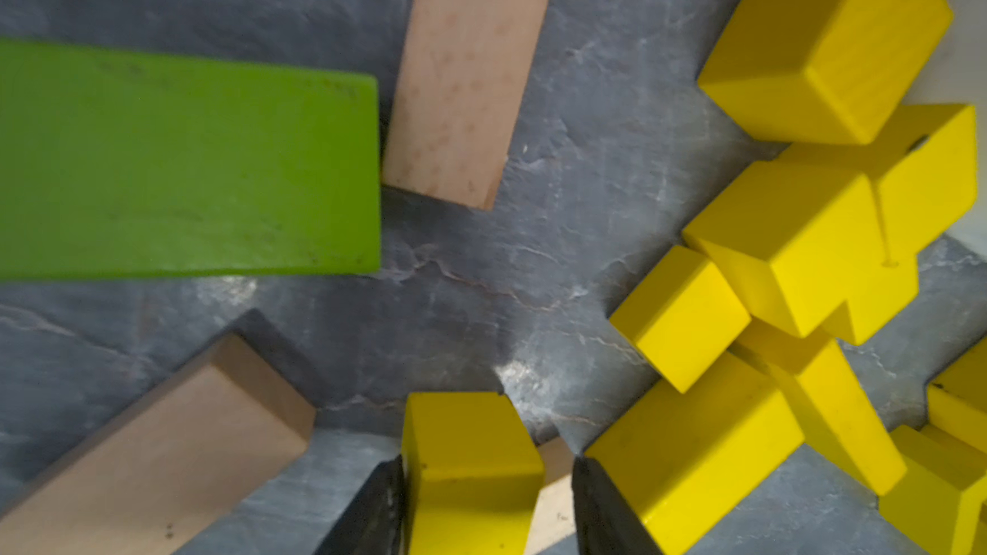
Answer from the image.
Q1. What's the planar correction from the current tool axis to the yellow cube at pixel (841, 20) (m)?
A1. The gripper should go 0.072 metres to the right and 0.095 metres up.

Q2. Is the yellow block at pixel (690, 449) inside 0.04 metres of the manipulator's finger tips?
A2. No

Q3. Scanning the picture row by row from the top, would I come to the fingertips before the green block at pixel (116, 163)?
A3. No.

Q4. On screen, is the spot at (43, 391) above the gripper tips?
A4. Yes.

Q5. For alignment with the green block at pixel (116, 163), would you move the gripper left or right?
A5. My answer: left.

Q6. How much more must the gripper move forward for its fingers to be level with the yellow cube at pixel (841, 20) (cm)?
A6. 2.6 centimetres or so.

